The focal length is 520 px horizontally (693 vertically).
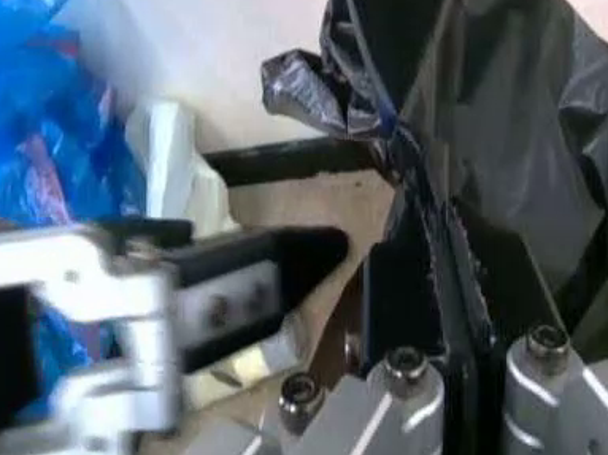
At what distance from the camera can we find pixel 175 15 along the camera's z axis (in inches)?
23.33

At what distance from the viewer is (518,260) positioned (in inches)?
4.32

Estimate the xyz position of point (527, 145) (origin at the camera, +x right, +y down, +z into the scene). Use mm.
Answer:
(66, -18, 145)

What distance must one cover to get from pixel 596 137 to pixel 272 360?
462 millimetres

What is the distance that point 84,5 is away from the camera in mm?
606

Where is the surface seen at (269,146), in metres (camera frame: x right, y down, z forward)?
(-0.045, -0.082, 0.704)

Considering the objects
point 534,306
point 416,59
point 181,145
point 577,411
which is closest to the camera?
point 577,411

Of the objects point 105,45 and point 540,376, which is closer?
point 540,376

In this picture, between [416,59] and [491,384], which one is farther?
[416,59]

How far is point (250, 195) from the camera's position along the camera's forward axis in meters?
0.749

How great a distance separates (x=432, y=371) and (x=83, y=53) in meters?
0.643

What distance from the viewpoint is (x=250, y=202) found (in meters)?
0.745

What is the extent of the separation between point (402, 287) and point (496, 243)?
0.081ft

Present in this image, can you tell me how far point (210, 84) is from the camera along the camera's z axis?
65.8 centimetres

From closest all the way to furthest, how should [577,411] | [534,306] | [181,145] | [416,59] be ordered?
[577,411], [534,306], [416,59], [181,145]

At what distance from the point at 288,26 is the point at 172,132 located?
0.607ft

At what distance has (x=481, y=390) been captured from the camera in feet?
0.302

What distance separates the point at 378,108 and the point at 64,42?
556mm

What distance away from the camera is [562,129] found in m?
0.148

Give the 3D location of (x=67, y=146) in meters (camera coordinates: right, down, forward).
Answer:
(-0.249, -0.065, 0.586)

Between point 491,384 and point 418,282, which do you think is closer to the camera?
point 491,384

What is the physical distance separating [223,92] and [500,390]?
60.4cm

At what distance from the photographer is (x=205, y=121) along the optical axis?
0.708 metres
